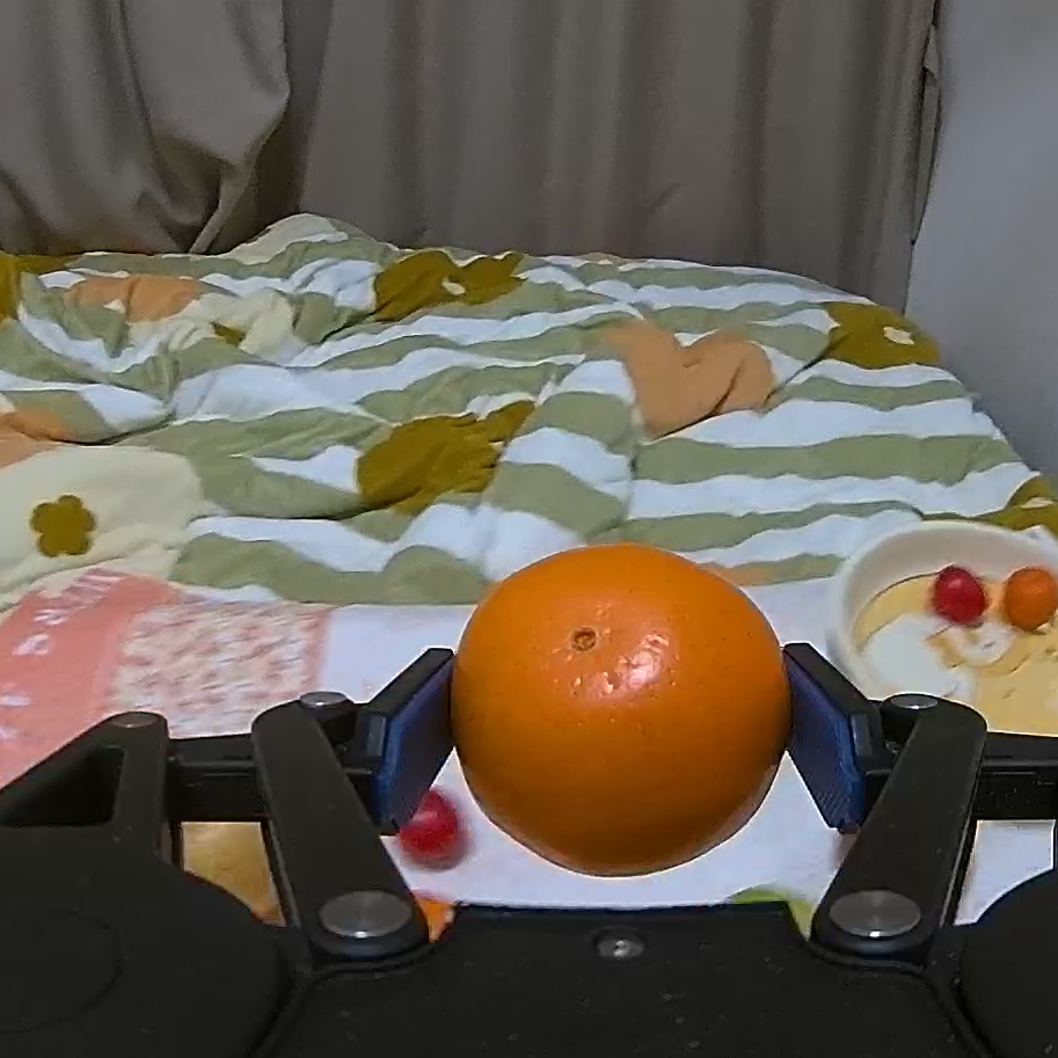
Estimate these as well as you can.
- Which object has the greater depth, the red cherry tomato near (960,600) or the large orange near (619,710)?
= red cherry tomato
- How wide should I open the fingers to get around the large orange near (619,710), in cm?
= 5.3
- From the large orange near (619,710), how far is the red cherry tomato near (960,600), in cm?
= 39.6
